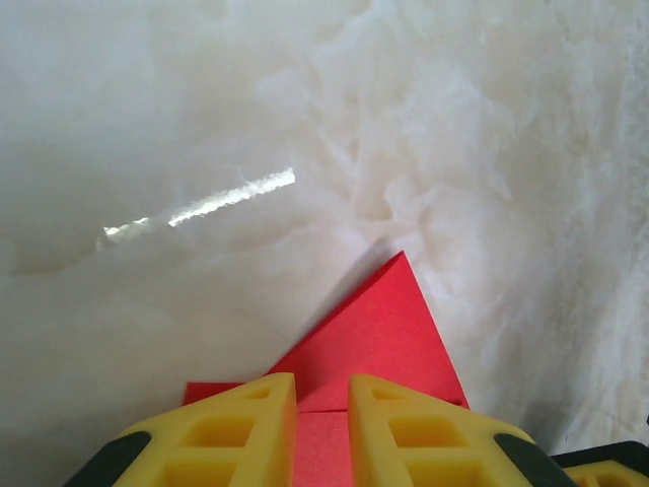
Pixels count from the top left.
**Question:** gripper to the red paper sheet at pixel (377, 325): go left or go right?
**Answer:** Right, judging by the image.

**Question:** Estimate how much forward motion is left before the fingertips draw level with the red paper sheet at pixel (377, 325). (in inches)
**Answer:** The red paper sheet at pixel (377, 325): 0.8 inches.

